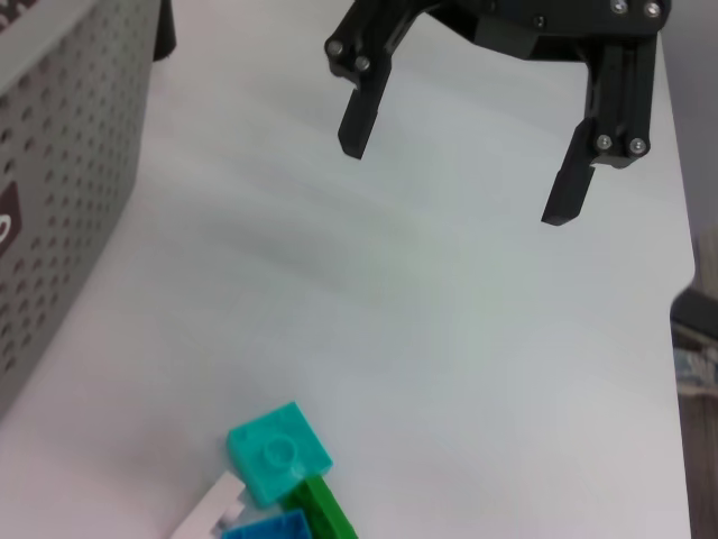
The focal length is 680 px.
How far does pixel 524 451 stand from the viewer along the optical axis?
32.2cm

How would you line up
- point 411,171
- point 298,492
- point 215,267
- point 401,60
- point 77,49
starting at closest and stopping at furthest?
point 77,49, point 298,492, point 215,267, point 411,171, point 401,60

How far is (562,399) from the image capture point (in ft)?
1.150

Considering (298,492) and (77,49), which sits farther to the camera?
(298,492)

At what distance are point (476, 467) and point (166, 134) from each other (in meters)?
0.238

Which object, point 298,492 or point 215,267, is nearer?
point 298,492

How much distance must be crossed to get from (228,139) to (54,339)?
0.521 ft

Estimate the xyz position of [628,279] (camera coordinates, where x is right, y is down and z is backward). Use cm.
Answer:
(17.3, 0.3, -42.9)

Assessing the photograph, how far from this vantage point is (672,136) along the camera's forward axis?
57.1 cm

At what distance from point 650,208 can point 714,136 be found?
38.6cm

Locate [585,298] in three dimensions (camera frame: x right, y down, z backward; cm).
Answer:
(13.8, 1.4, -40.5)

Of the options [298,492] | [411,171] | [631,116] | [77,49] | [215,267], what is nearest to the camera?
[77,49]

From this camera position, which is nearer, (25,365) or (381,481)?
(25,365)

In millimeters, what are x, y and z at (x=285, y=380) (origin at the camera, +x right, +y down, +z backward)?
(-29, 48, -305)

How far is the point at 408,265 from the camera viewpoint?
0.375m

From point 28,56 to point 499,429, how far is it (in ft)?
0.834

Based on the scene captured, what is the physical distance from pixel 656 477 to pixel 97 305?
0.907ft

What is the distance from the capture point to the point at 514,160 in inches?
18.52

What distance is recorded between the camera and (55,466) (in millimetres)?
252

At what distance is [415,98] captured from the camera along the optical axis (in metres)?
0.479

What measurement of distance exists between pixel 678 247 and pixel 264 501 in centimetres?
34.5

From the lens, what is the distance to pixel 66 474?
0.825 ft

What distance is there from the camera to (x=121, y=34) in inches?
9.15
